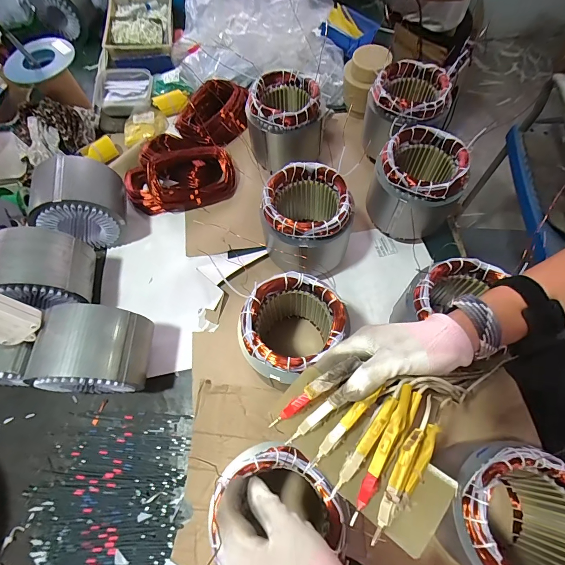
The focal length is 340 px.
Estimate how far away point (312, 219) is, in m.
0.53
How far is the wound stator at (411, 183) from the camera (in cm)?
62.8
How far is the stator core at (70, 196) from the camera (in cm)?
65.2
